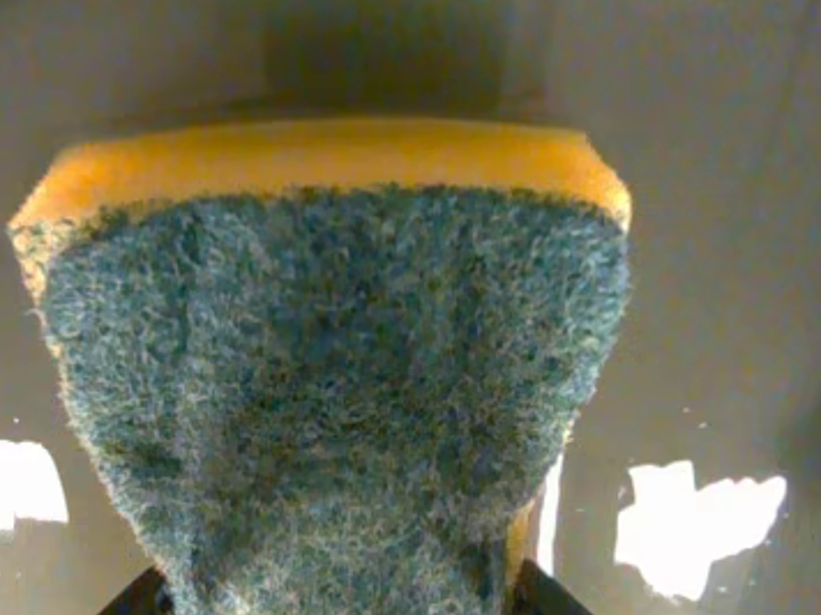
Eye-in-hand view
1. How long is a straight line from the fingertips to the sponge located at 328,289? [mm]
approx 49 mm
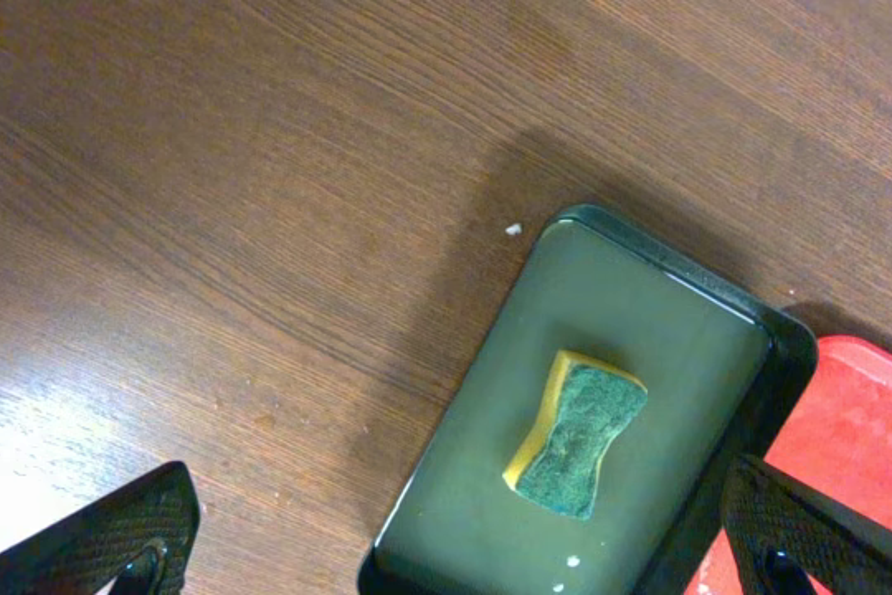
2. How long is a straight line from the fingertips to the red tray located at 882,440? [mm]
approx 408 mm
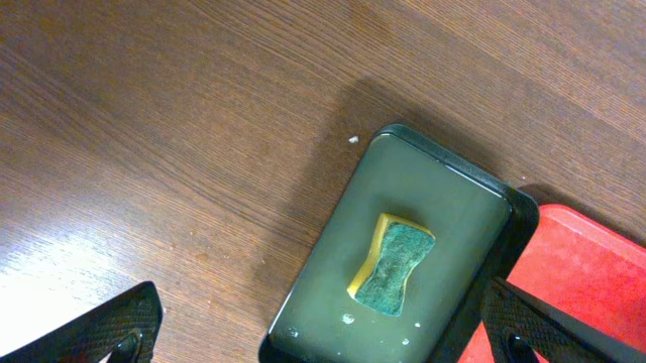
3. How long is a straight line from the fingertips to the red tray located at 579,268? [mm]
approx 407 mm
